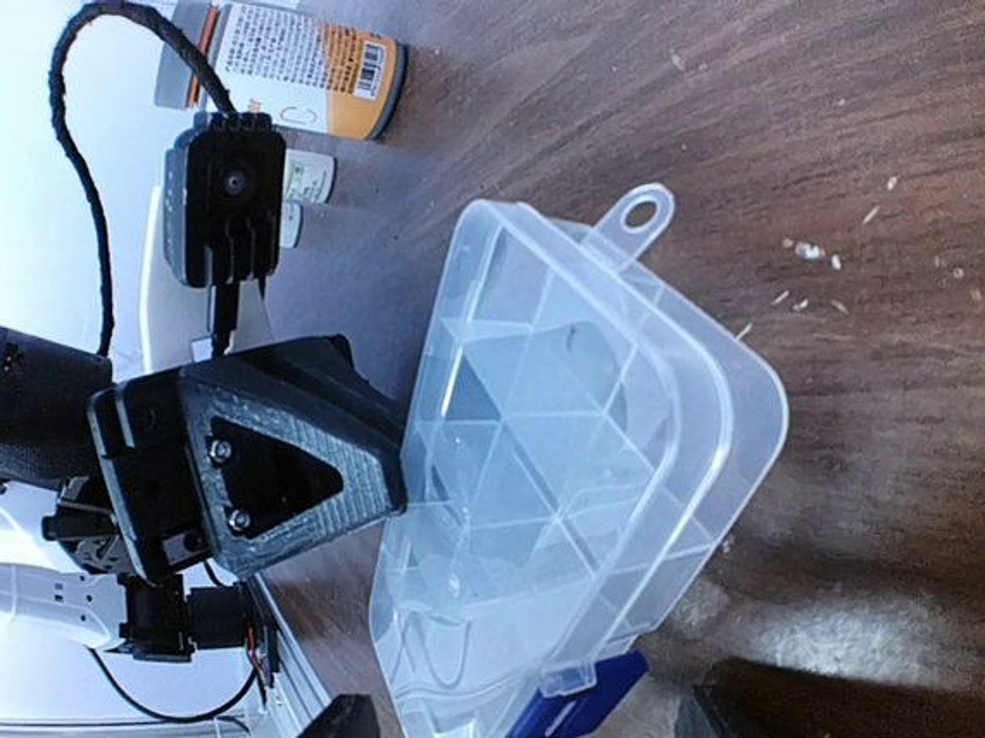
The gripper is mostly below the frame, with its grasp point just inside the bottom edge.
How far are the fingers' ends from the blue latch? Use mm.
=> 8 mm
